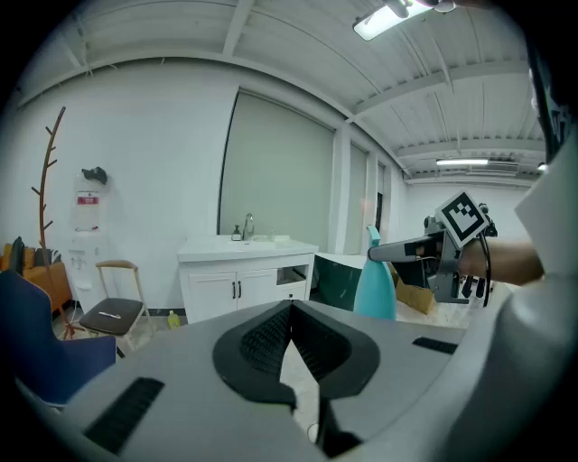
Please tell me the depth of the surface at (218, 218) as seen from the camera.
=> approximately 4ft
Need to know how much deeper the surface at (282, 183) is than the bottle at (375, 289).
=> approximately 5ft
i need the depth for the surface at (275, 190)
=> approximately 5ft
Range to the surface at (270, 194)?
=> approximately 5ft
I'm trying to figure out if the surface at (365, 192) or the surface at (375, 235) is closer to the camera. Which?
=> the surface at (375, 235)
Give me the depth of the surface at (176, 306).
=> approximately 3ft
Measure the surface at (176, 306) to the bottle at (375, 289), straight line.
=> approximately 5ft
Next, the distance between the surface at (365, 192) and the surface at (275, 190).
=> approximately 7ft
